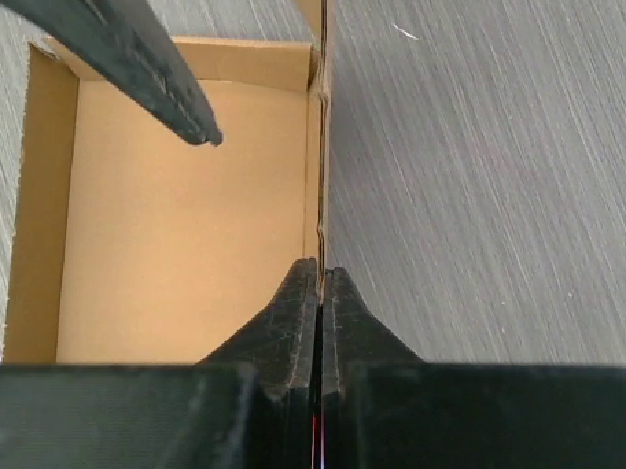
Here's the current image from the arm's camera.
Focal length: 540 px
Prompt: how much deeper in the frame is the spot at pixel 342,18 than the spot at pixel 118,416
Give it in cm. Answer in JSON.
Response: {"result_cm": 39.6}

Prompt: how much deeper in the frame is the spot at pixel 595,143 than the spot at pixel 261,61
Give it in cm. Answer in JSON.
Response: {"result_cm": 6.1}

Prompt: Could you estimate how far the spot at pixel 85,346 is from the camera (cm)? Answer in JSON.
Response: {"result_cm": 40.1}

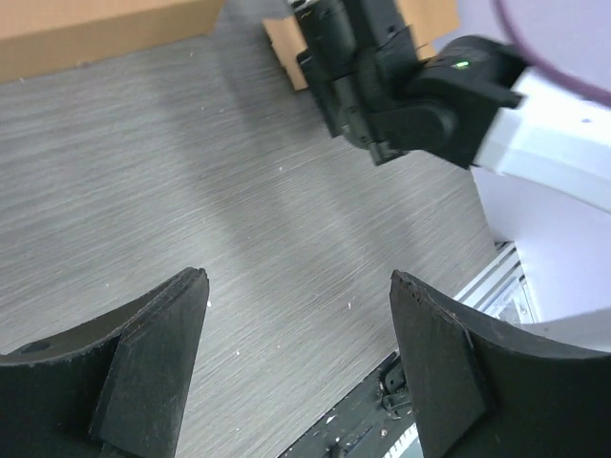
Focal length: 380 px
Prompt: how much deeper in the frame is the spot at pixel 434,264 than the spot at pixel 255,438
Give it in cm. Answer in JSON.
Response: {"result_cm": 18.8}

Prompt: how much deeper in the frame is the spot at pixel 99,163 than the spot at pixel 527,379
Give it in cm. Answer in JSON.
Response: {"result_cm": 27.6}

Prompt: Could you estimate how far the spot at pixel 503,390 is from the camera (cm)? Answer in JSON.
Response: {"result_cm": 6.5}

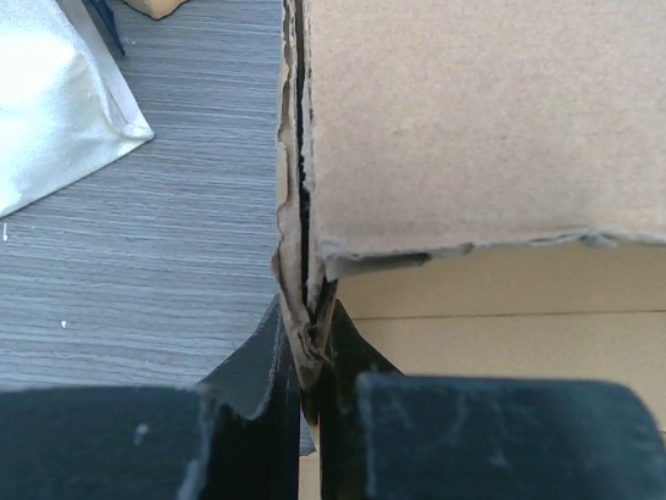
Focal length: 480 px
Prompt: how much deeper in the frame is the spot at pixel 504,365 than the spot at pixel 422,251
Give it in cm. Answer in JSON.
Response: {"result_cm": 15.5}

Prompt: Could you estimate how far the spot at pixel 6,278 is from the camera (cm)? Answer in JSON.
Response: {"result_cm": 24.6}

